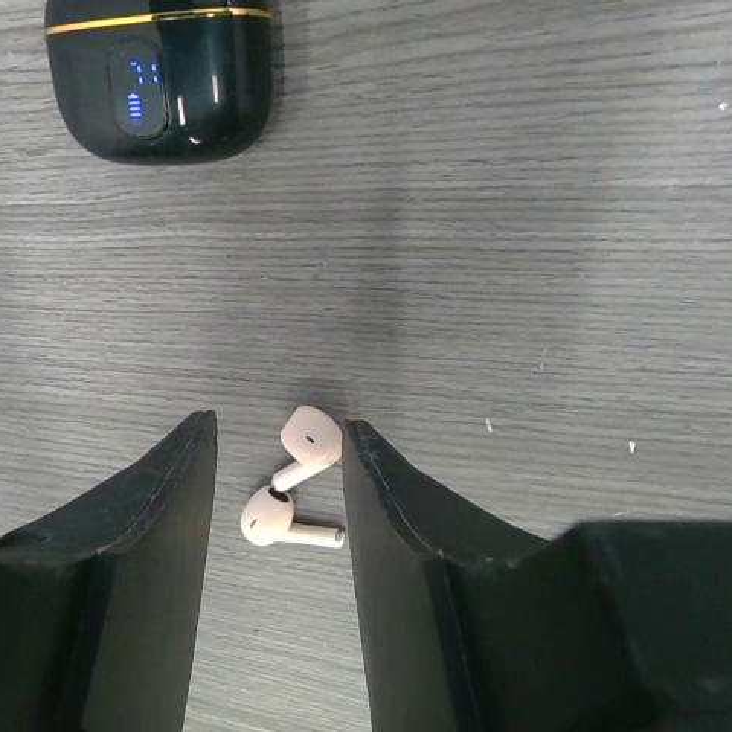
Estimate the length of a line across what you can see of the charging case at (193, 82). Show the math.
True size ≈ 5.0 cm
Edges: (54, 82), (272, 82)
Size in the image = 272 - 54 = 218 px
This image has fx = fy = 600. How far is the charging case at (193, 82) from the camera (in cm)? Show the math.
Depth = focal length · true size / size in the image = 600 · 5.0 / 218 = 13.8 cm
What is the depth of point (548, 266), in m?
0.138
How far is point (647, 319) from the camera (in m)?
0.136
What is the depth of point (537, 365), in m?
0.147
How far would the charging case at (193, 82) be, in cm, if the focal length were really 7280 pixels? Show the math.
Depth = focal length · true size / size in the image = 7280 · 5.0 / 218 = 167.0 cm
